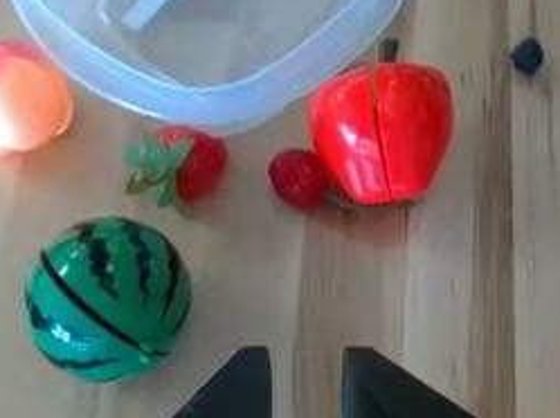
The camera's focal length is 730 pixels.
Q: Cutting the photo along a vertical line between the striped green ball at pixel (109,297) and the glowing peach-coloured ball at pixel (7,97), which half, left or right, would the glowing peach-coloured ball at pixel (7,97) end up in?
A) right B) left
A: B
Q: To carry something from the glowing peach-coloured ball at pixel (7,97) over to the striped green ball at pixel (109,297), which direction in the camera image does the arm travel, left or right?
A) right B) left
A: A
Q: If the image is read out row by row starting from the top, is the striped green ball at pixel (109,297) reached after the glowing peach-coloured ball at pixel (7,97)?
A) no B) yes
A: B
